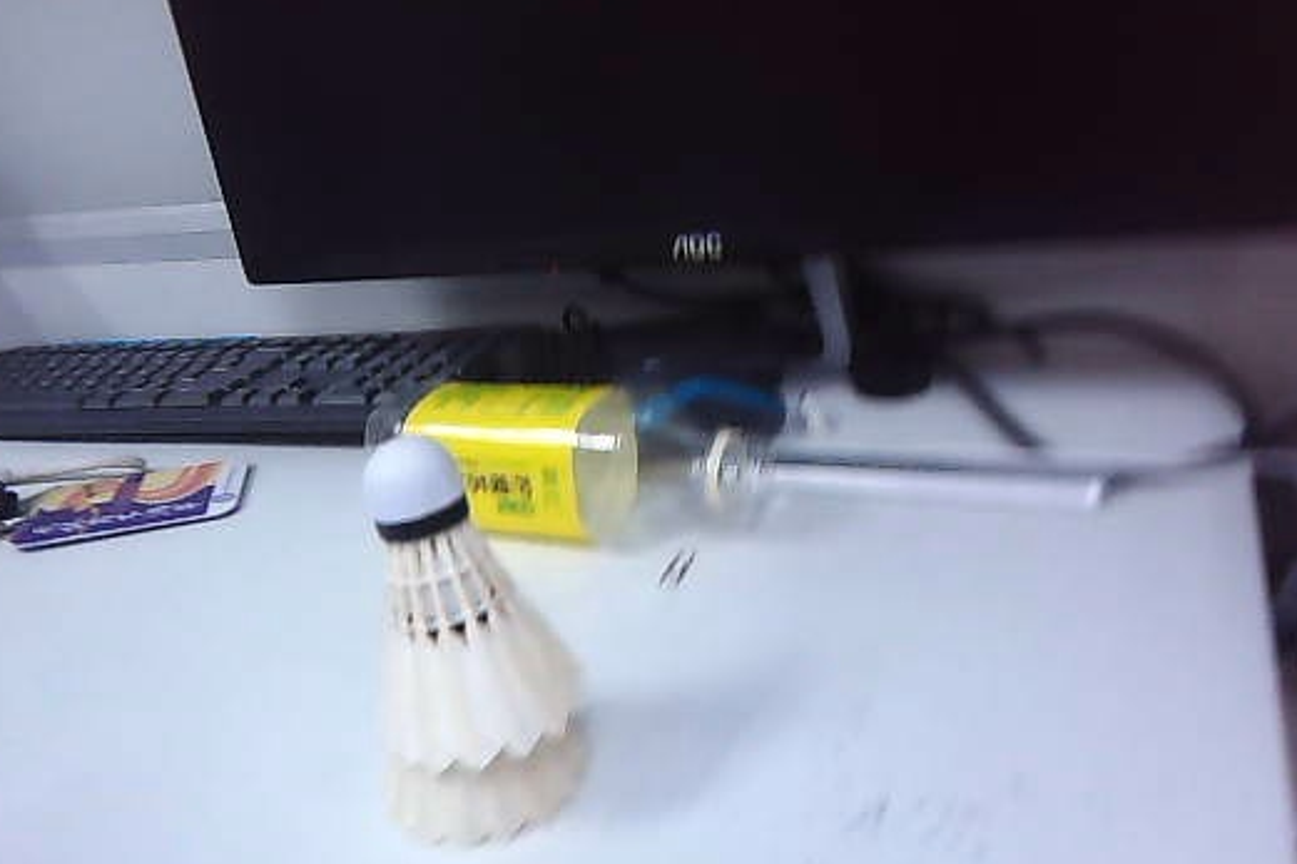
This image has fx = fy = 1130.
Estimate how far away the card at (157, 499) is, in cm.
57.0
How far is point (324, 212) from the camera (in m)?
0.593
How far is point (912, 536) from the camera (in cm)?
43.8
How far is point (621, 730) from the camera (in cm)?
35.9
